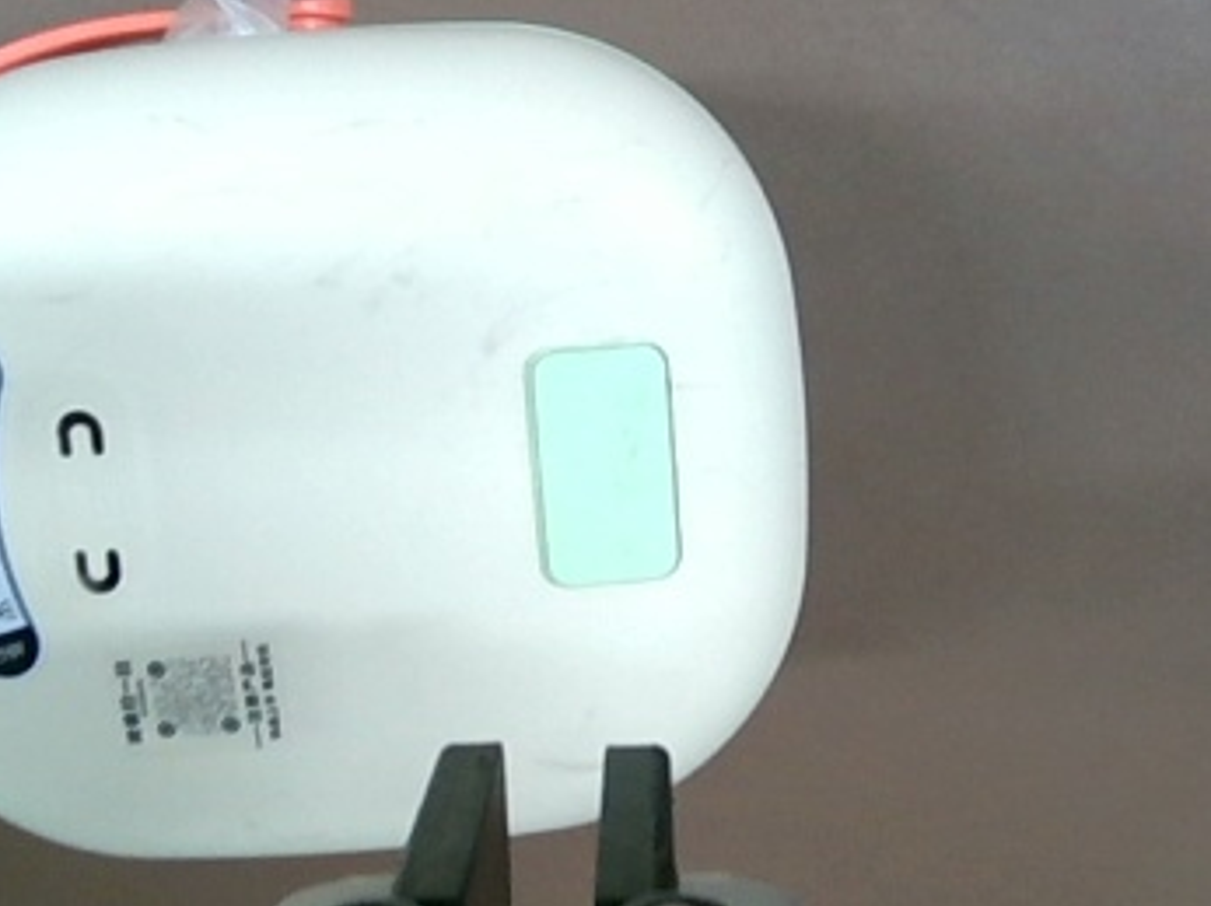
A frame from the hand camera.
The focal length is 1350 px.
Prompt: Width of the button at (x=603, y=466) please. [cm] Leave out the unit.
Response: 2.5

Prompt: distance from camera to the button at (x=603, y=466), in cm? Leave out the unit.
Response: 24.4

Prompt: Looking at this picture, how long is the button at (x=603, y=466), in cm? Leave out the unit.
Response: 4.4

